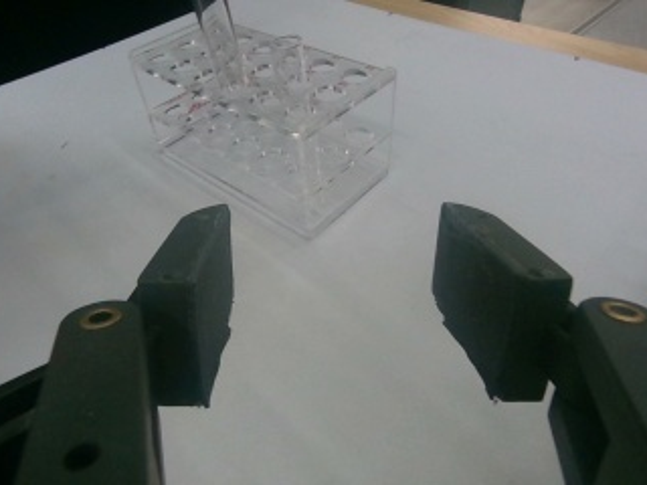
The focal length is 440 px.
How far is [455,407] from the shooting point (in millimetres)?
189

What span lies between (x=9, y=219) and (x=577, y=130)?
0.399m

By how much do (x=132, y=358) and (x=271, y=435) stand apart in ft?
0.455

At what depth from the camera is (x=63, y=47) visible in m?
0.588

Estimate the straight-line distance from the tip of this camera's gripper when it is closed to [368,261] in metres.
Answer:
0.135

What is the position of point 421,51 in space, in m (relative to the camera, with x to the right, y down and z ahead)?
(0.093, -0.182, 0.422)

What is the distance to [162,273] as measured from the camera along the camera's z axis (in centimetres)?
7.4

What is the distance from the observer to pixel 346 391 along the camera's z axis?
0.195 meters

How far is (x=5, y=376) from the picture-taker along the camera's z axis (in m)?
0.204

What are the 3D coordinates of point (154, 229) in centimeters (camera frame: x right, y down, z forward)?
(-10.6, -0.8, 27.0)

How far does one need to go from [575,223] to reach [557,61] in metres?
0.209

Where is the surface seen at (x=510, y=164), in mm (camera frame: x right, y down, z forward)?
(124, -52, 299)

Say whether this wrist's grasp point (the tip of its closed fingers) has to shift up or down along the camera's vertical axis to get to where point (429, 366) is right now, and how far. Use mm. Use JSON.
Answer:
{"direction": "down", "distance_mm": 50}

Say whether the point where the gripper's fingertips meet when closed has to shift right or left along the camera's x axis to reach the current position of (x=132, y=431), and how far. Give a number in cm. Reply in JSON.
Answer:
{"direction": "left", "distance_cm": 2.5}

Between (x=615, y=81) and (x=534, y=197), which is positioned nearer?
(x=534, y=197)

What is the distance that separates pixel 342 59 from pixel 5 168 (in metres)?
0.266

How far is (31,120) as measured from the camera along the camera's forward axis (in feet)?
1.202

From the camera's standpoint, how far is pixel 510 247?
0.084 m

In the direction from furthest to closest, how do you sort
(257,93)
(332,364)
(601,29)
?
(601,29)
(257,93)
(332,364)

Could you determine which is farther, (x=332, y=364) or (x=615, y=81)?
(x=615, y=81)

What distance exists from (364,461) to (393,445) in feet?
0.044

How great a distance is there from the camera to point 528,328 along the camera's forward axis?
0.256 feet

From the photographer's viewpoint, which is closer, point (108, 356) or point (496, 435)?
point (108, 356)

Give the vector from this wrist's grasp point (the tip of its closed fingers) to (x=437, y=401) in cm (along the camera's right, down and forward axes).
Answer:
(4.5, 6.2, 7.8)

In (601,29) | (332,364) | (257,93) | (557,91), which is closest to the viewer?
(332,364)

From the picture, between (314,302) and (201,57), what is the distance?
0.566 feet

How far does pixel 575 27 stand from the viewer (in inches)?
82.77
